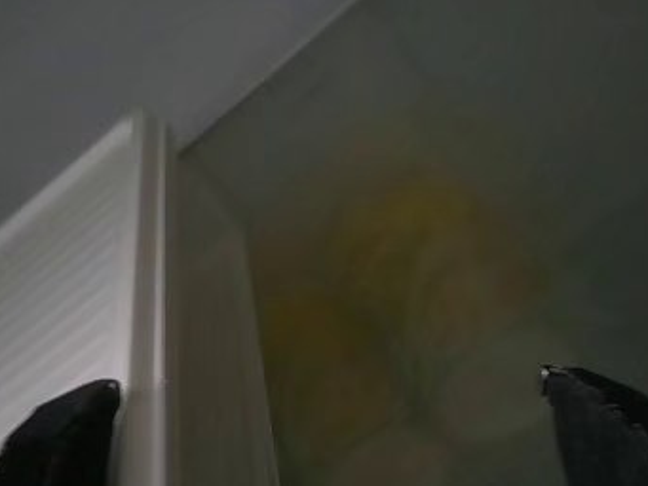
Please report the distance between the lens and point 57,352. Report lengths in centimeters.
15.4 cm.

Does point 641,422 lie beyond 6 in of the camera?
No.

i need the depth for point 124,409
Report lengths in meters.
0.116 m.

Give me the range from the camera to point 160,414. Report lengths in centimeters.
11.4 cm.

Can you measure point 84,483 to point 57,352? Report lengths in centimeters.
7.0 cm.

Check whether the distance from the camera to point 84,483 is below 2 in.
No.

